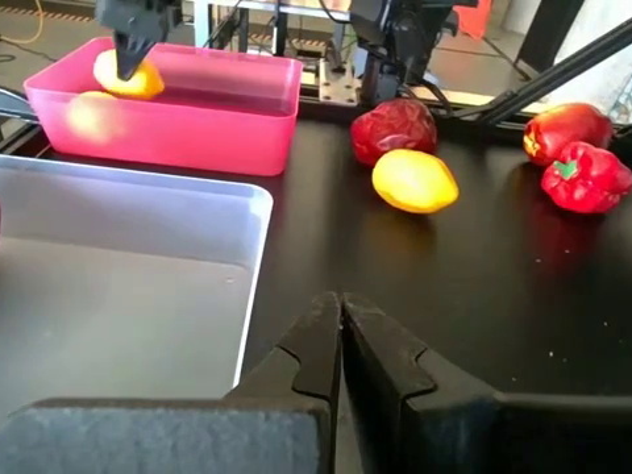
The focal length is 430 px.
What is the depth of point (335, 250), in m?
0.351
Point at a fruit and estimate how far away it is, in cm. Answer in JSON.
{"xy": [414, 183], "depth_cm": 37.6}
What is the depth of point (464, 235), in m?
0.387
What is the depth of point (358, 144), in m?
0.445
